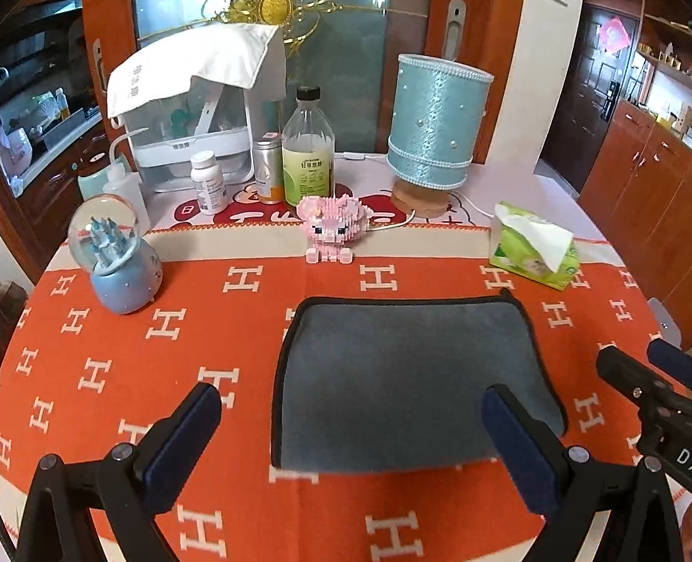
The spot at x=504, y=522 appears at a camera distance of 0.199 metres.
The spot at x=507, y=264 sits 0.409 metres from the camera.
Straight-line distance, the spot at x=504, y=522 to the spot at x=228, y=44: 0.690 metres.
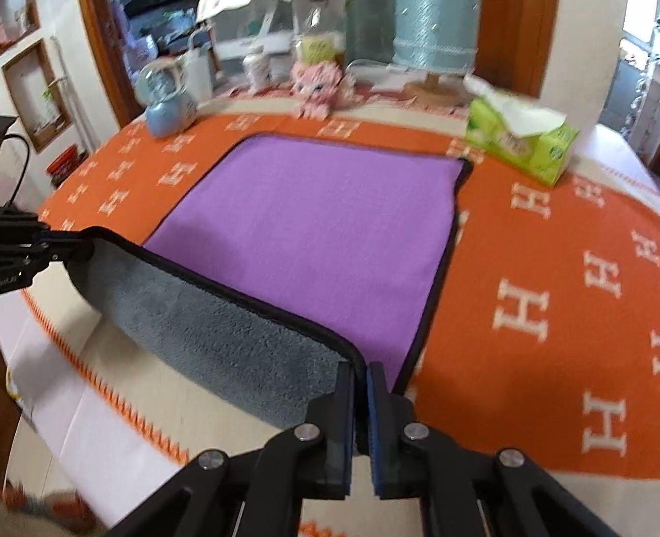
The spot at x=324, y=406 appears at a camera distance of 0.092 metres.
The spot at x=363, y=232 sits 0.265 metres from the camera.
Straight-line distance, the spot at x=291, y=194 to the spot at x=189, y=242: 0.114 metres.
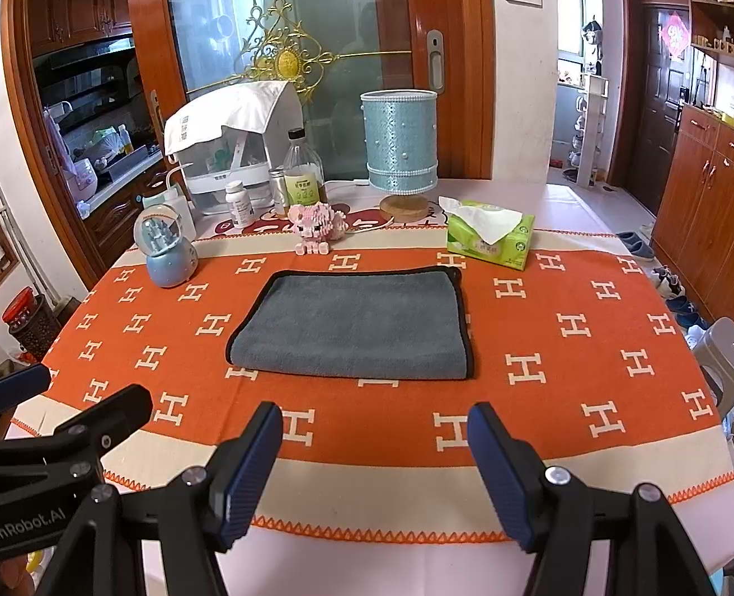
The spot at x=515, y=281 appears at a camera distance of 0.494 metres.
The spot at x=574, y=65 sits 2.486 metres from the camera.
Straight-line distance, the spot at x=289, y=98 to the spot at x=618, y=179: 3.254 metres.
